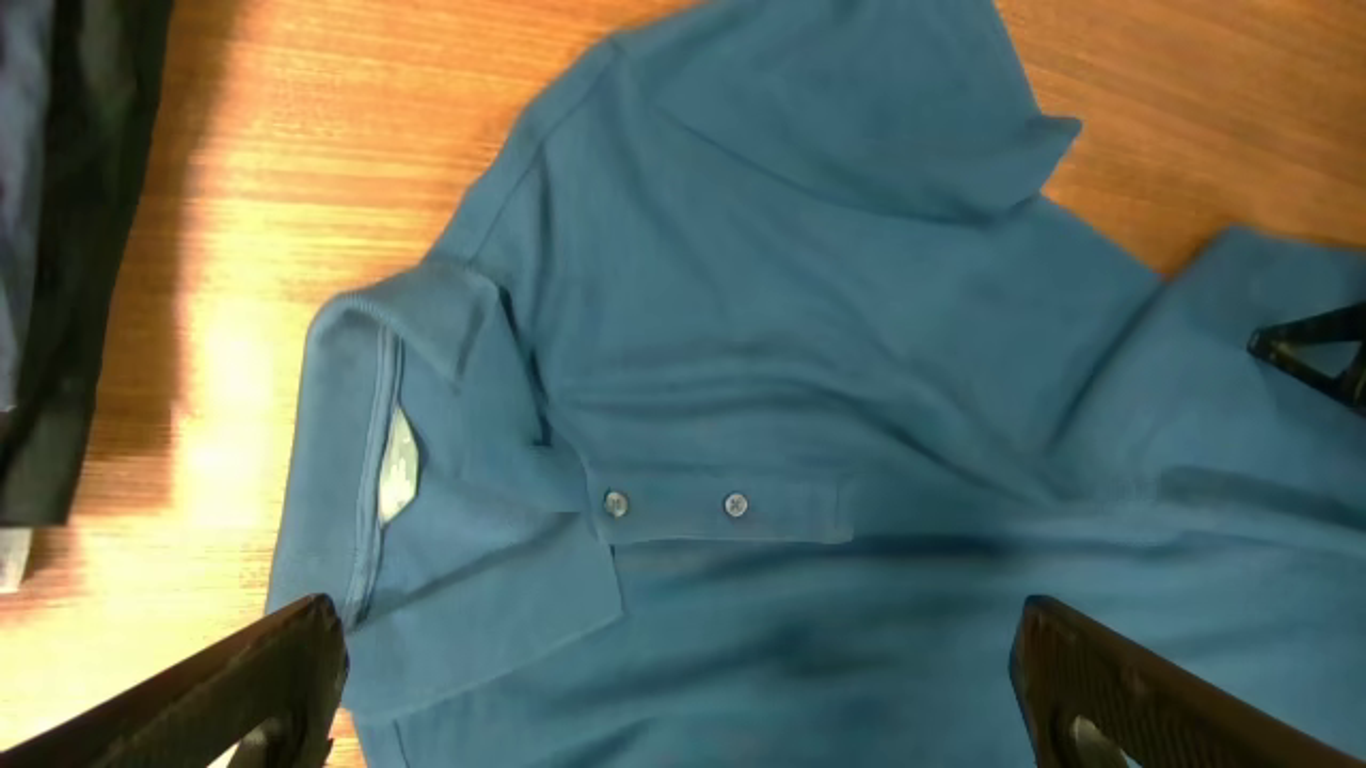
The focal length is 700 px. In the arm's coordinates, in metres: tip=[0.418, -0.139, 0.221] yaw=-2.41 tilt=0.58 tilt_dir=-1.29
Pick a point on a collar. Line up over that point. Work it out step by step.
Collar: at (327, 459)
Going straight down, the gripper lands at: (541, 484)
Offset right in the picture ≈ -0.090 m
Offset up in the picture ≈ 0.011 m
Picture right, in the arm's axes = (cos(yaw), sin(yaw)) = (cos(-2.41), sin(-2.41)) = (-0.744, -0.668)
Picture up, in the arm's axes = (-sin(yaw), cos(yaw)) = (0.668, -0.744)
Move = offset right × picture right + offset up × picture up = -0.090 × (-0.744, -0.668) + 0.011 × (0.668, -0.744) = (0.074, 0.052) m
Target = tip + move = (0.418, -0.139) + (0.074, 0.052) = (0.492, -0.087) m
Length of the move = √(0.074² + 0.052²) = 0.090 m
Lined up before the move (within 0.02 m)? 0.090 ≥ 0.02, so no
